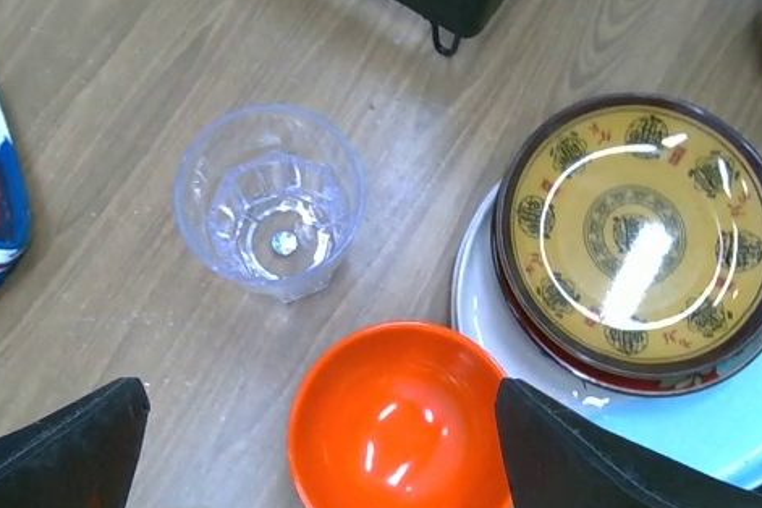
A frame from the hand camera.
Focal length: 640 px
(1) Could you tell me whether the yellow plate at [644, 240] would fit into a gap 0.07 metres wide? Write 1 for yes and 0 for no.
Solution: 0
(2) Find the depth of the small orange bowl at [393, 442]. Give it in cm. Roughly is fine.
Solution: About 32 centimetres from the camera.
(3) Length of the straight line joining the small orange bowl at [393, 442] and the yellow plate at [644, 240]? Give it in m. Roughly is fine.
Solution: It's about 0.17 metres.
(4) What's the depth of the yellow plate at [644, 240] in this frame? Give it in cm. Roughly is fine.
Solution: About 34 centimetres from the camera.
